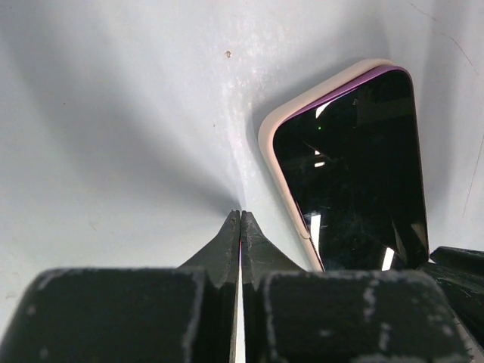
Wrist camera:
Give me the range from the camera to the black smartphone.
Around 0.142 meters.

